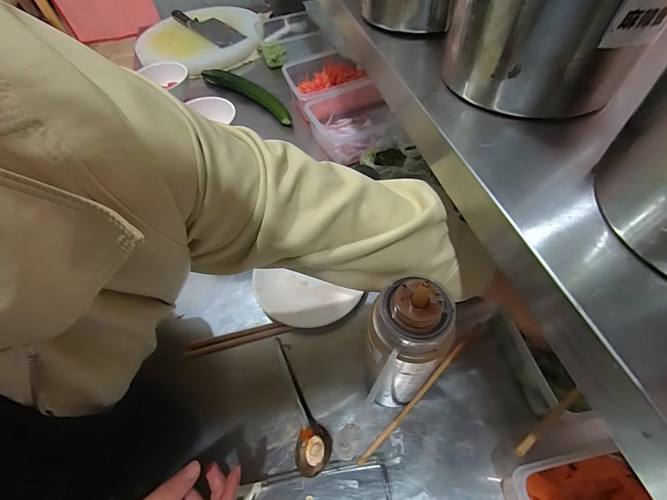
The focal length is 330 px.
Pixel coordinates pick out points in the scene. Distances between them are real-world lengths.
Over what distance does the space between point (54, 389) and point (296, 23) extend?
111.5cm

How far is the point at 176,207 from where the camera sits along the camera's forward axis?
0.629ft

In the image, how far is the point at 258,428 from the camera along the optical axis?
40.5 centimetres

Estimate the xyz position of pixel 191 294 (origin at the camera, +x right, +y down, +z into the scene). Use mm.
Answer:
(-222, 70, 513)

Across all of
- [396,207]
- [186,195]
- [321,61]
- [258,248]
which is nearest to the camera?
[186,195]

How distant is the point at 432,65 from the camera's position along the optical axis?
304mm

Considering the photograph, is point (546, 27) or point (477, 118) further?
point (477, 118)

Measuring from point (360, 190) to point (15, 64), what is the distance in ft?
0.674

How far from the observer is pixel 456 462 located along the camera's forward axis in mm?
373

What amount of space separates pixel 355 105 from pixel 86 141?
0.662 meters

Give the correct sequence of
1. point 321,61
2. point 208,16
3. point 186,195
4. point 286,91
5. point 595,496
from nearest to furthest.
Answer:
point 186,195
point 595,496
point 321,61
point 286,91
point 208,16

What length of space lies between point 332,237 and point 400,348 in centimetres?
10.1

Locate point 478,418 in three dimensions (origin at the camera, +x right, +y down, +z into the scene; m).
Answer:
(0.175, 0.204, 0.396)

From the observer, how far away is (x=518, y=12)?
0.693ft

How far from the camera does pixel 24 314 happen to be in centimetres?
14.6

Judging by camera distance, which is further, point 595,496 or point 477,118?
point 595,496

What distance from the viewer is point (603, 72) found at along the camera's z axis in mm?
208

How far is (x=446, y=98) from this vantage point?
262 millimetres

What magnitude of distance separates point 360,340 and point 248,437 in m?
0.183

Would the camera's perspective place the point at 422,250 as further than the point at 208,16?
No

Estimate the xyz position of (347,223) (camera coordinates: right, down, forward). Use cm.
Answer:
(1.1, -2.2, 26.7)

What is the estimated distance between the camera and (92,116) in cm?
15.3

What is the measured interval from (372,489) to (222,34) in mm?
1166
